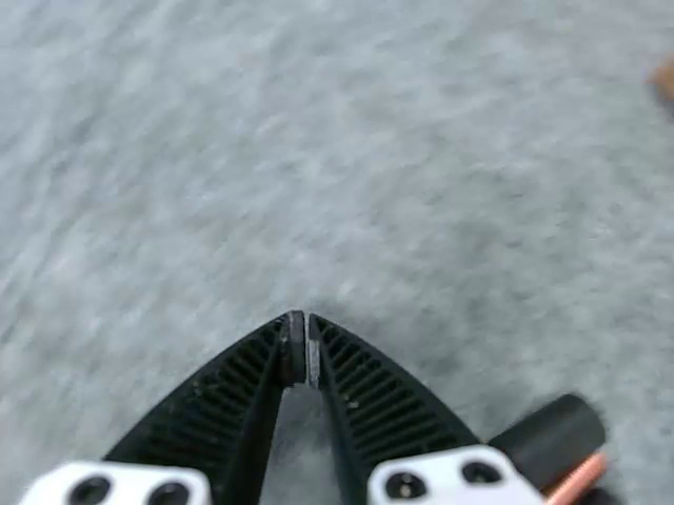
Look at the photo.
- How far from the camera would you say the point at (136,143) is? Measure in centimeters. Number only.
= 13.9
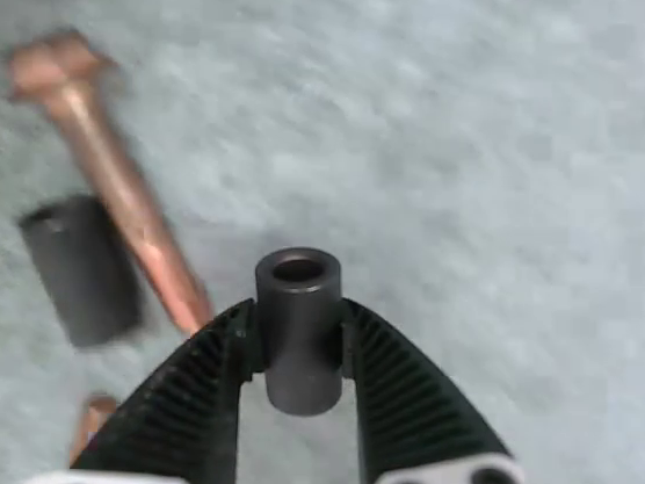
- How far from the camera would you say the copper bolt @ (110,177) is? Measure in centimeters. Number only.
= 11.7
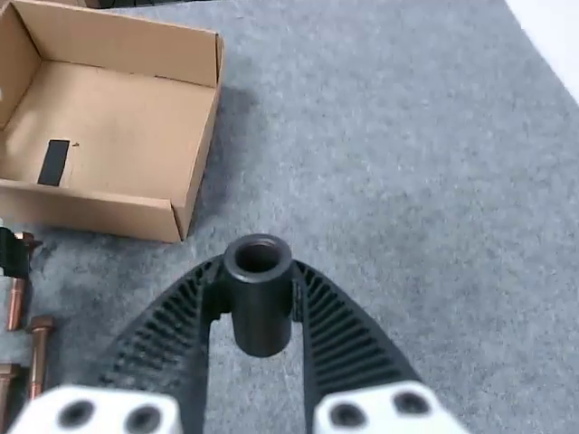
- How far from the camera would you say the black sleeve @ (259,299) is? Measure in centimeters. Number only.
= 11.9
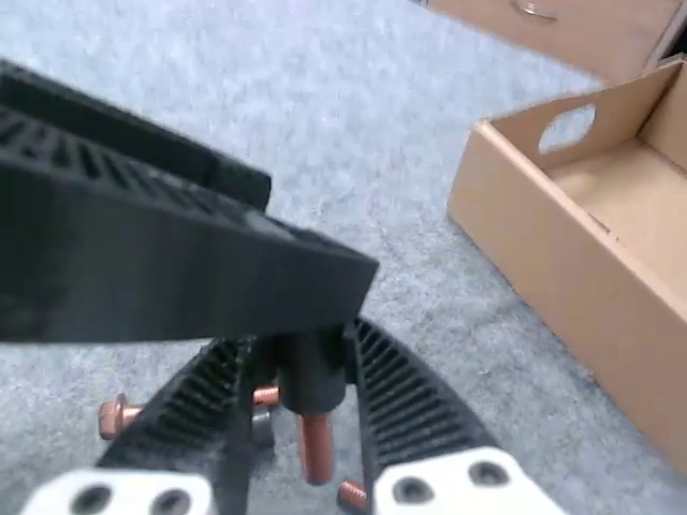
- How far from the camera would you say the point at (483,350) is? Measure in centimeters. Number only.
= 24.1
